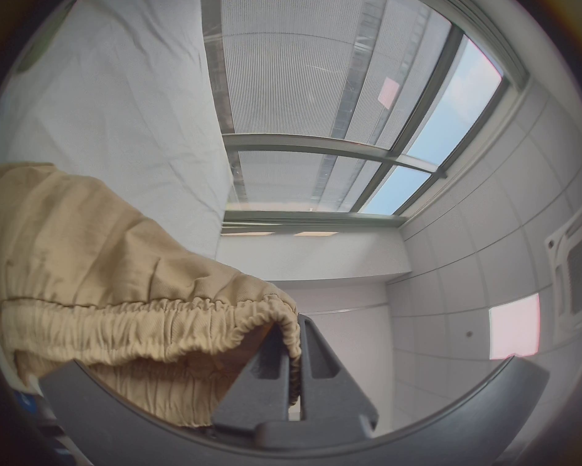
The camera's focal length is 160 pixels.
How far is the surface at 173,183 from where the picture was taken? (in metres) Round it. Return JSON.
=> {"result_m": 0.6}
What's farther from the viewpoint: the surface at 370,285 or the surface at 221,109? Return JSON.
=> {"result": "surface at 370,285"}
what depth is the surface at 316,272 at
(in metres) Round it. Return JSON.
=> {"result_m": 2.0}
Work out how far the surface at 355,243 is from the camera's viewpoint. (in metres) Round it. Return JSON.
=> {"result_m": 2.2}
